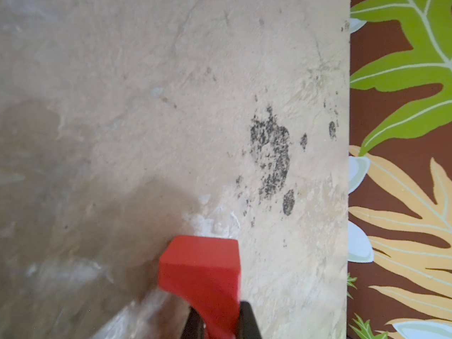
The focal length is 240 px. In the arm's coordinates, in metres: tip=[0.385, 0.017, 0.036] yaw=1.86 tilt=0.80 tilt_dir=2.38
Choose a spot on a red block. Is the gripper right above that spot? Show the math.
Red block: pixel (204, 284)
Going straight down, the gripper lands at: (172, 290)
Gap right in the picture ≈ -0.007 m (measured in the arm's xy plane; from this camera angle, the point appears right of the landing spot)
Gap up in the picture ≈ 0.018 m
Picture right, in the arm's axes = (cos(yaw), sin(yaw)) = (cos(1.86), sin(1.86)) = (-0.285, 0.958)
Picture up, in the arm's axes = (-sin(yaw), cos(yaw)) = (-0.958, -0.285)
Move = gap right * picture right + gap up * picture up = -0.007 * (-0.285, 0.958) + 0.018 * (-0.958, -0.285) = (-0.015, -0.012) m
Target = tip + move = (0.385, 0.017) + (-0.015, -0.012) = (0.370, 0.005) m
Length of the move = sqrt((-0.015)^2 + (-0.012)^2) = 0.019 m
Lined up (within 0.02 m)? 0.019 < 0.02, so yes
